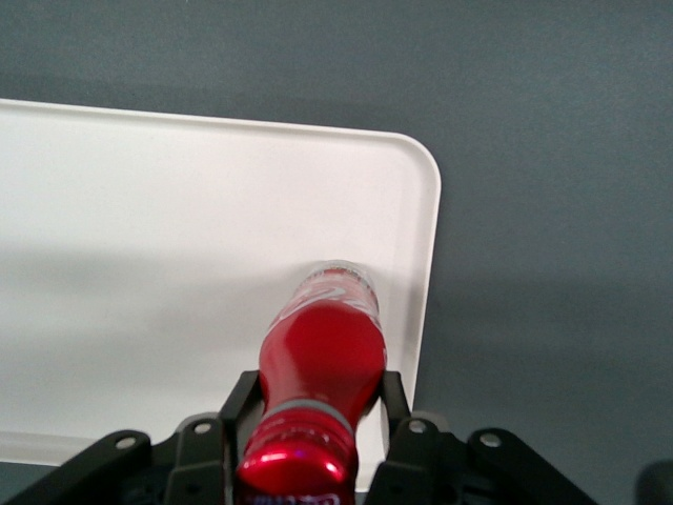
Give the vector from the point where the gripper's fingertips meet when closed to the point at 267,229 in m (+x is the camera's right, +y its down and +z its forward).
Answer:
(-0.042, -0.070, 0.131)

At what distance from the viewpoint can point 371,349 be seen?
0.512 feet

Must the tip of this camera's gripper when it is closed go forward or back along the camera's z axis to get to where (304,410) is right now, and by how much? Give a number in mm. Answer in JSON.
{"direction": "back", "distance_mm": 48}

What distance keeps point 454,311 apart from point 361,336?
16.2cm

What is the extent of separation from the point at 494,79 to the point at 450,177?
70 mm

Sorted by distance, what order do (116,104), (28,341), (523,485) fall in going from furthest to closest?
(28,341) > (116,104) > (523,485)

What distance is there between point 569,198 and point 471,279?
0.089m

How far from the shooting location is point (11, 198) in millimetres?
280

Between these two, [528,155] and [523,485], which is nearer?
[523,485]

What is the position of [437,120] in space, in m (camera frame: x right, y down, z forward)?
(0.066, -0.090, 0.275)

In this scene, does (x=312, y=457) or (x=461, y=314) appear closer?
(x=312, y=457)

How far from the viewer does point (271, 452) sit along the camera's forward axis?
9.4 cm

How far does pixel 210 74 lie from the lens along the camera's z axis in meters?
0.269

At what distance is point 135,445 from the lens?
0.103 meters

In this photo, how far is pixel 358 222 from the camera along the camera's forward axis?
28.5cm

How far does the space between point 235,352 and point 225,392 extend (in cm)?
3.4

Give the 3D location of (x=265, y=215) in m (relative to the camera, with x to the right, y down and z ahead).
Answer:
(-0.053, -0.026, 0.284)

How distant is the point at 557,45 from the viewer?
0.873 ft

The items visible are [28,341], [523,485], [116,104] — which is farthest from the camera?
[28,341]

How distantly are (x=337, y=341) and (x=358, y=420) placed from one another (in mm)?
31

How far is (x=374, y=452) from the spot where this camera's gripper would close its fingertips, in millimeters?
198

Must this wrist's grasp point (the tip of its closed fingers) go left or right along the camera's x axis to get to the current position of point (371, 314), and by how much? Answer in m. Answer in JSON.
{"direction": "right", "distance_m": 0.023}

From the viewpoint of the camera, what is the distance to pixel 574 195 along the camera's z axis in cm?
28.4

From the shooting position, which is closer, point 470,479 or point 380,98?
point 470,479

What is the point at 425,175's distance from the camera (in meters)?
0.277

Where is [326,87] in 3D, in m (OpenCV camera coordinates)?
(-0.010, -0.111, 0.271)

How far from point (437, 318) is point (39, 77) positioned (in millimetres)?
321
